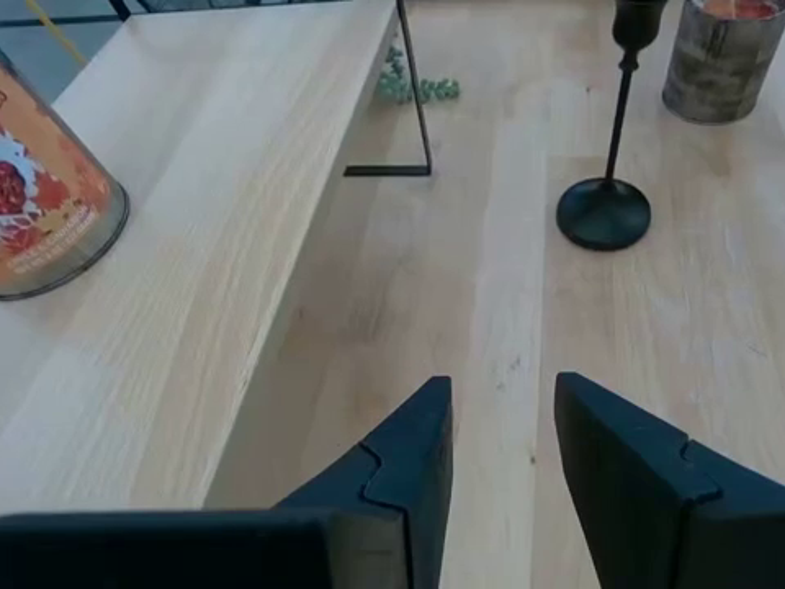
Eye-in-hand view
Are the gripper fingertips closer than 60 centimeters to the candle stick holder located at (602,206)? Yes
